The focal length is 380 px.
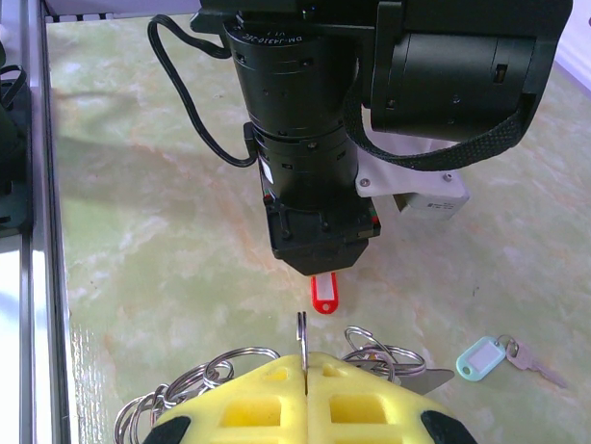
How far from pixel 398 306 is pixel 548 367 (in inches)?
5.24

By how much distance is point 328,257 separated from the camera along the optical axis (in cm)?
24.9

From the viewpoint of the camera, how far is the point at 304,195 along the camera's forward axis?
212 mm

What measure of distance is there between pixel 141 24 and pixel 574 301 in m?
0.606

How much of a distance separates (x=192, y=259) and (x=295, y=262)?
0.378 ft

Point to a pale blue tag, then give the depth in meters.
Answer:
(480, 360), 0.301 meters

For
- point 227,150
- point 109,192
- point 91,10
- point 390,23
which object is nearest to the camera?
point 390,23

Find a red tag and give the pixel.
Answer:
[324, 294]

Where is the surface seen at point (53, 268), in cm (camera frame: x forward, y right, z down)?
(30.6, -19.9, 3.8)

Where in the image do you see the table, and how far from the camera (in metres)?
(162, 245), 0.327 metres

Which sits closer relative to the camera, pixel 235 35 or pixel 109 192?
pixel 235 35

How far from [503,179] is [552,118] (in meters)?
0.166

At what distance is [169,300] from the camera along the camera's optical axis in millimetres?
301

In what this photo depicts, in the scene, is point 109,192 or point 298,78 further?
point 109,192

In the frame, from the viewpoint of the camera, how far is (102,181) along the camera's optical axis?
357mm

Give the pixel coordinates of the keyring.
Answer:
(302, 329)

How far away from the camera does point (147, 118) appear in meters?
0.410

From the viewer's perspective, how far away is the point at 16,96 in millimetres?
394

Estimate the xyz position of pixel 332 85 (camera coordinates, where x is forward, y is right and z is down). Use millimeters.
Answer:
(157, 16, -57)

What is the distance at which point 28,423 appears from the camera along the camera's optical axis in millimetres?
245

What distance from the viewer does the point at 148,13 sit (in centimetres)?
59.2
